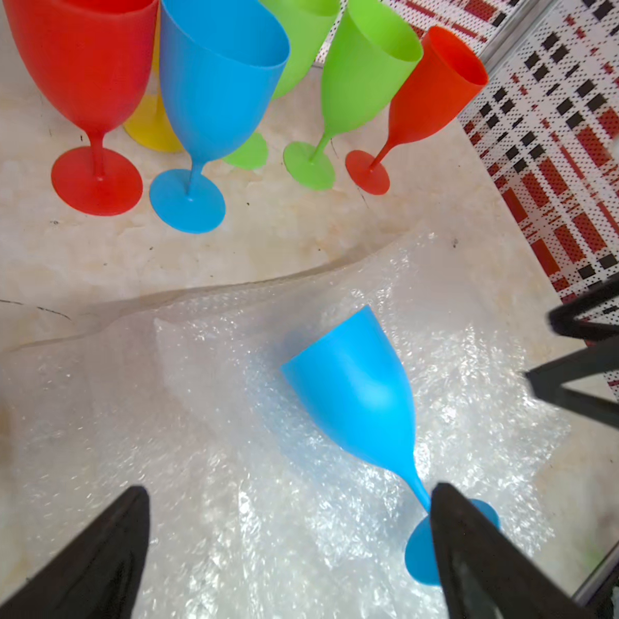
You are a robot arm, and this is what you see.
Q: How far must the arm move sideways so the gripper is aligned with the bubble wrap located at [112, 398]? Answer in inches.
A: Left 5.1 inches
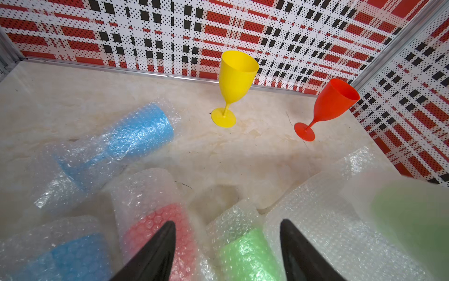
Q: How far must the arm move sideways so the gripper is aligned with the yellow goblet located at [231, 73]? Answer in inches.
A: Right 0.4 inches
